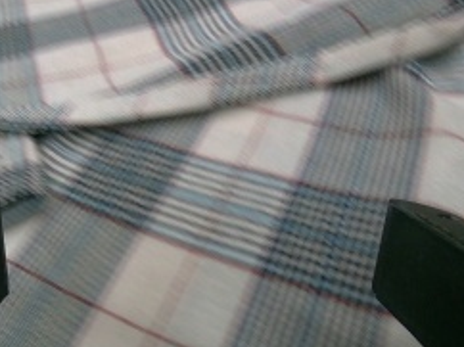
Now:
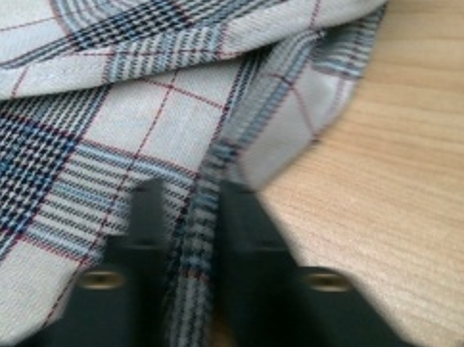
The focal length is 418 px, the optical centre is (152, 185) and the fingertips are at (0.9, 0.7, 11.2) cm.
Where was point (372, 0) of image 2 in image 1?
[449, 33]
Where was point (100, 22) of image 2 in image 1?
[207, 55]
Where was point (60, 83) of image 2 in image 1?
[176, 106]
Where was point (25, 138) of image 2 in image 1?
[142, 153]
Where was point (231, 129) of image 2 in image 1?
[333, 146]
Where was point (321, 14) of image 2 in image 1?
[400, 46]
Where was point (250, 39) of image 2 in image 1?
[340, 69]
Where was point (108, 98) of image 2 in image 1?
[215, 121]
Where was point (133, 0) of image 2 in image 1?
[232, 38]
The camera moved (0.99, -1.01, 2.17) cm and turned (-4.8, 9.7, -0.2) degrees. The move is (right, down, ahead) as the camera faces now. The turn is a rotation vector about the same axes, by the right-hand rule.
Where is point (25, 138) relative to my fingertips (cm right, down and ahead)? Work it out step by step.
Same point in image 1: (142, 153)
Lens distortion: small
With the camera's turn undone = (142, 153) rotated by (4.8, -9.7, 0.2) degrees = (70, 116)
Disparity in x = 70 - 25 = 45 px
Pixels from centre = 70 - 152 = -82 px
Depth = (focal length × move right - pixels from centre × move ahead) / disparity = (418 × 0.99 - (-82) × 2.17) / 45 = (413.82 - (-177.94)) / 45 = 591.76 / 45 = 13.2 cm
Right of the camera = (x - centre x) × depth / focal length = (25 - 152) × 13.2 / 418 = -4.0 cm
Down from the camera = (y - centre y) × depth / focal length = (138 - 185) × 13.2 / 418 = -1.5 cm
From the fingertips = (right, down, depth) - fingertips = (-4.0, -1.5, 13.2) - (0.9, 0.7, 11.2) = (-4.9, -2.2, 2.0) cm
Between the fingers? no
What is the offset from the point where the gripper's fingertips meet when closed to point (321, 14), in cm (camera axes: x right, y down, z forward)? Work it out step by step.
Same point in image 1: (400, 46)
Lens distortion: small
With the camera's turn undone = (400, 46) rotated by (4.8, -9.7, 0.2) degrees = (319, 20)
Disparity in y = 20 - 14 = 6 px, too small to triangulate
Estimated depth ≈ 13.2 cm
Right of the camera = (x - centre x) × depth / focal length = (321 - 152) × 13.2 / 418 = 5.3 cm
Down from the camera = (y - centre y) × depth / focal length = (14 - 185) × 13.2 / 418 = -5.4 cm
From the fingertips = (right, down, depth) - fingertips = (5.3, -5.4, 13.2) - (0.9, 0.7, 11.2) = (4.4, -6.1, 2.0) cm
Between the fingers? no
